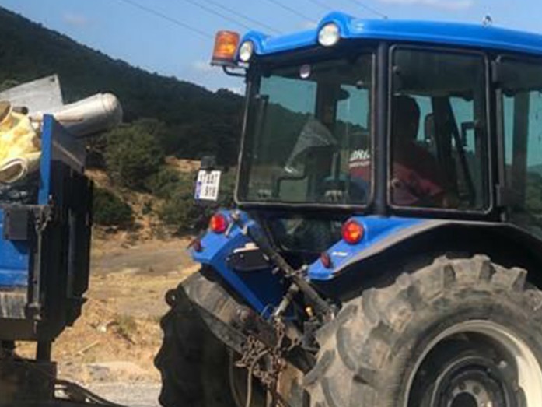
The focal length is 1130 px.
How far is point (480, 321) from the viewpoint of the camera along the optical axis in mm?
5258

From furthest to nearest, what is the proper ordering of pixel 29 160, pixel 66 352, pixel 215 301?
pixel 66 352 → pixel 215 301 → pixel 29 160

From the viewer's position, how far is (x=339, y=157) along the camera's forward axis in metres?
5.89

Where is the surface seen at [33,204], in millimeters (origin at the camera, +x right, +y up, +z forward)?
(-1081, -6, 5087)

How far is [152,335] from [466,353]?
827cm

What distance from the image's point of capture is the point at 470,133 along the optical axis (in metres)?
5.75

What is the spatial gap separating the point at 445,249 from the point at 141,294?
38.9 feet

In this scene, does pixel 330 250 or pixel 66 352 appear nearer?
pixel 330 250

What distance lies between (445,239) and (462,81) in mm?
798

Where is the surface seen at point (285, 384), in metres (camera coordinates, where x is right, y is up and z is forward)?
(0.07, -0.91, 5.87)

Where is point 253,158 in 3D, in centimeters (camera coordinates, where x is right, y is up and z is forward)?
(-10, 25, 638)

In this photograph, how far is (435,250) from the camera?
561cm

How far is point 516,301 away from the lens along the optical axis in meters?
5.30

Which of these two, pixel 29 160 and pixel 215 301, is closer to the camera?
pixel 29 160

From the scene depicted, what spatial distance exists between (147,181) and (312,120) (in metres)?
24.1

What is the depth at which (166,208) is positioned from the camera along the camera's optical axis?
91.1 feet

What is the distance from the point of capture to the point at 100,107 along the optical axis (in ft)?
18.9

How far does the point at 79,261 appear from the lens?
5737 millimetres

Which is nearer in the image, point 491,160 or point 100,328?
point 491,160

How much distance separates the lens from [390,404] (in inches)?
196

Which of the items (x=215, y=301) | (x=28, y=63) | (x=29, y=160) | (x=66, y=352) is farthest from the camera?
(x=28, y=63)

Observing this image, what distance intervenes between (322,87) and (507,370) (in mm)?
1684

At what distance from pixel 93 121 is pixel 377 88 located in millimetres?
1427
